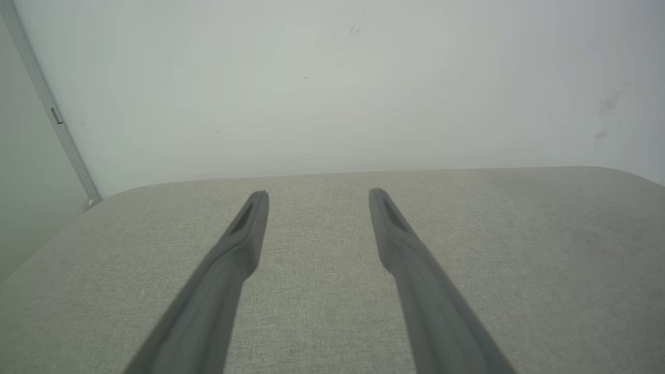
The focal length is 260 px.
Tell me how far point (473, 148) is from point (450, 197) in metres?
0.36

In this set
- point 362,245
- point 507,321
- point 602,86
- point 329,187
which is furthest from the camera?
point 602,86

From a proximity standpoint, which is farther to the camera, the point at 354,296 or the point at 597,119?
the point at 597,119

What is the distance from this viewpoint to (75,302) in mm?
237

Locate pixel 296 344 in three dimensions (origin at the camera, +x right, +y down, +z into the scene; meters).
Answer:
(-0.028, 0.136, 0.205)

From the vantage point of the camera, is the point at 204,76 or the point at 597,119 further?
the point at 597,119

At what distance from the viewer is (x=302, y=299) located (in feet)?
0.78

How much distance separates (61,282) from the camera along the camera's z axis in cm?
26.0

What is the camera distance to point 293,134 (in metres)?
0.62

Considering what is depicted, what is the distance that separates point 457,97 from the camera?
607 mm

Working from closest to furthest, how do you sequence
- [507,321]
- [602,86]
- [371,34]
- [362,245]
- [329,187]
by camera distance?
[507,321] → [362,245] → [329,187] → [371,34] → [602,86]

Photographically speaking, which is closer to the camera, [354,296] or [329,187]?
[354,296]

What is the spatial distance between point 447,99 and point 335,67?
279 millimetres

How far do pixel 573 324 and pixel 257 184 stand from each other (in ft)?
1.46

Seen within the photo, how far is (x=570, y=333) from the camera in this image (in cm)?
20.8

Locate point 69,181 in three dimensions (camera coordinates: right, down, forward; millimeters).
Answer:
(-616, 7, 574)

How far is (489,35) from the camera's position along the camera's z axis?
544 millimetres

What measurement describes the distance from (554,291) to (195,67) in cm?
68.4

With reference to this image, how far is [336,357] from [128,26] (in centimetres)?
66.9

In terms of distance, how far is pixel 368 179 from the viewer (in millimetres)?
459

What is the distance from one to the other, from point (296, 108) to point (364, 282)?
443mm

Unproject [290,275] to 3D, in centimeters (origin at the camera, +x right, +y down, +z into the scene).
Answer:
(-4.2, 10.0, 26.4)

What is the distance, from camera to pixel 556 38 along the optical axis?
0.56 meters
